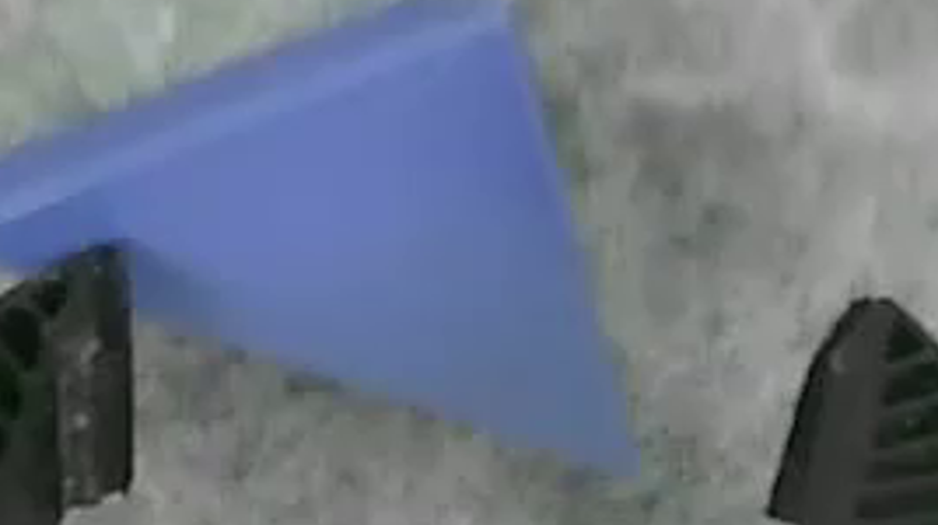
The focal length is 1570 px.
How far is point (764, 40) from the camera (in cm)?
13.1
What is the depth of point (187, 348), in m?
0.136
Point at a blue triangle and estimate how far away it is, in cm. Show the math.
Location: (341, 204)
Edges: (264, 353), (381, 12)
Apparent size = √((381 − 264)² + (353 − 12)²) = 361 px
Physical size ≈ 3.0 cm
Distance from the camera = focal length × physical size ÷ apparent size = 1570 × 3.0 ÷ 361 = 13.0 cm
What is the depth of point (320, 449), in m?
0.142
